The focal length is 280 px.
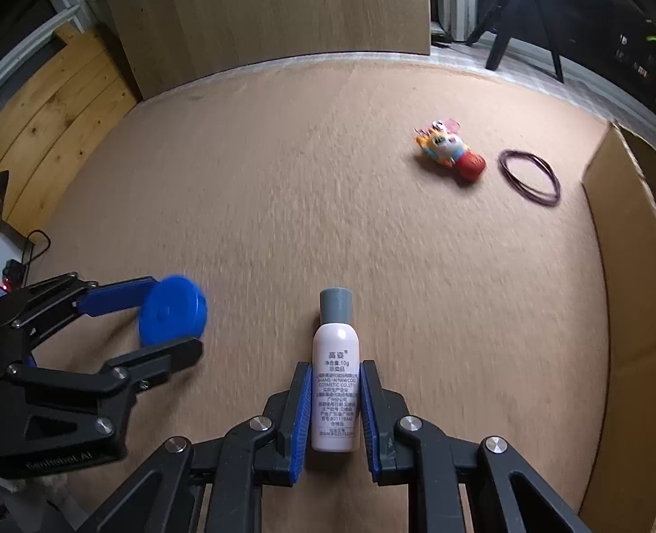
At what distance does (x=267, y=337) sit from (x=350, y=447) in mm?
69

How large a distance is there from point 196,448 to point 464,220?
16.6 cm

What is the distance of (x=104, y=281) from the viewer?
19.1 centimetres

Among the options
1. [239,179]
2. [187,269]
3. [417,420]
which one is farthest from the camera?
[239,179]

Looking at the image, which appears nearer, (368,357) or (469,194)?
(368,357)

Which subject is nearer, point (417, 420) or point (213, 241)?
point (417, 420)

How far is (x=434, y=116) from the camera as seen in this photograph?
199 millimetres

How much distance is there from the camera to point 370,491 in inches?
3.71

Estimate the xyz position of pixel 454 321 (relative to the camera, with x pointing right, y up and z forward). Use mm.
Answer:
(61, -25, 124)

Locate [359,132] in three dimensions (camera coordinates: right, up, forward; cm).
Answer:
(2.3, 10.6, 20.1)

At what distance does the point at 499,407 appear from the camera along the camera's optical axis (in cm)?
10.0

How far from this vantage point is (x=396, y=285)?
0.454 feet

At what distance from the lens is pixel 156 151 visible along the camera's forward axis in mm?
269

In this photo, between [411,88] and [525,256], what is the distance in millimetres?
196

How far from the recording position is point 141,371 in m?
0.10

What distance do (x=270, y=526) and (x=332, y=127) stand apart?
0.27 meters

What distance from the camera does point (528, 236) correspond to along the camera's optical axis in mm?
136

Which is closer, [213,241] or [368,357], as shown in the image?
[368,357]

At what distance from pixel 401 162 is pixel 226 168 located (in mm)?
138

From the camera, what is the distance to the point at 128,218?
0.22 meters

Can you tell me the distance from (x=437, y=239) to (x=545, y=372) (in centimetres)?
9.3

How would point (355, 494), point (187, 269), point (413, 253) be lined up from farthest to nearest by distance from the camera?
point (187, 269) → point (413, 253) → point (355, 494)

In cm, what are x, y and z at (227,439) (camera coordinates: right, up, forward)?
(-2.9, -4.7, 6.4)
